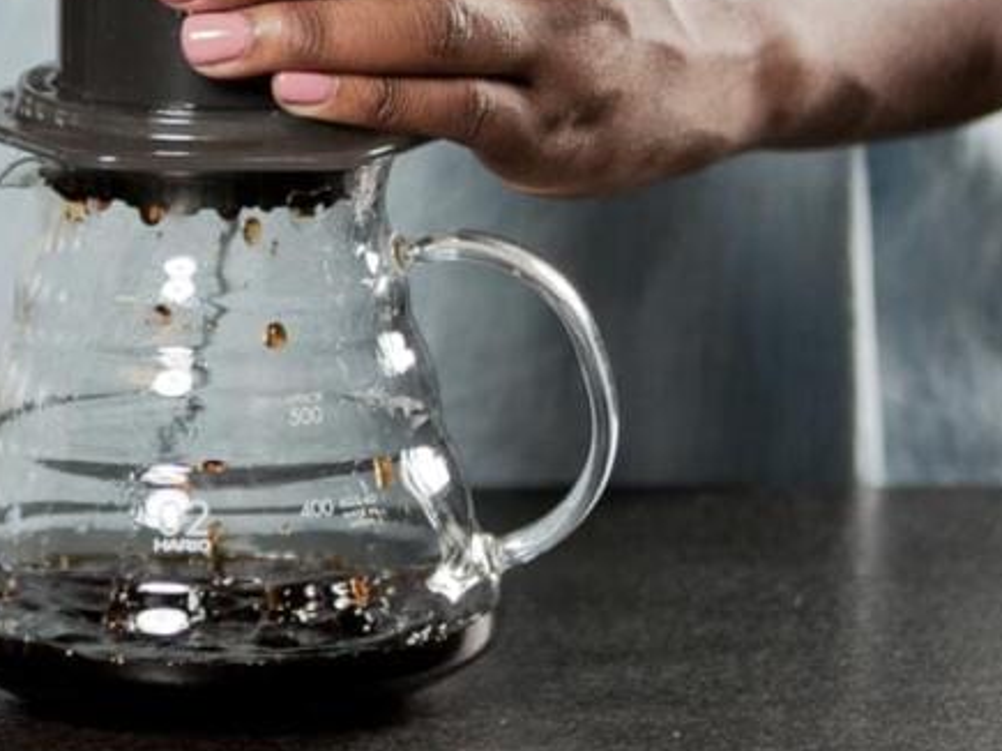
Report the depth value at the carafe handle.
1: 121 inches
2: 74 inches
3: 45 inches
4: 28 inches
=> 3
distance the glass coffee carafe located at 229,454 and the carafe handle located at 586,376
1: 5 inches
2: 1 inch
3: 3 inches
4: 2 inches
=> 3
